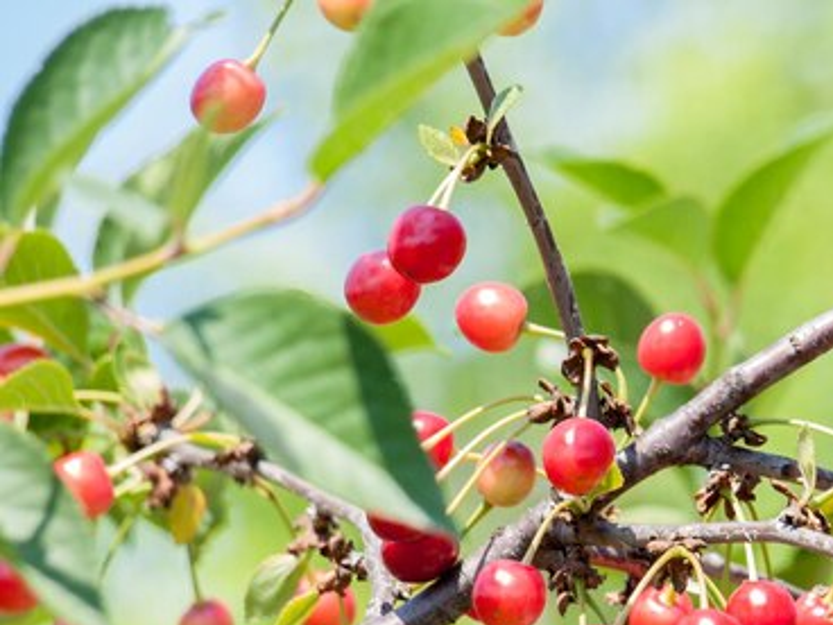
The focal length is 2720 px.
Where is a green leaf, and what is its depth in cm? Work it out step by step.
Location: (311, 399)
Opposite edges: (207, 304), (447, 521)
Apparent size = sqrt((447 - 207)**2 + (521 - 304)**2) = 324 px
True size ~ 5.7 cm
Depth = focal length * true size / apparent size = 2720 * 5.7 / 324 = 47.9 cm
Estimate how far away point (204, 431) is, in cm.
65.7
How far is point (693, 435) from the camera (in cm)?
58.8
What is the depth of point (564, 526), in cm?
58.2
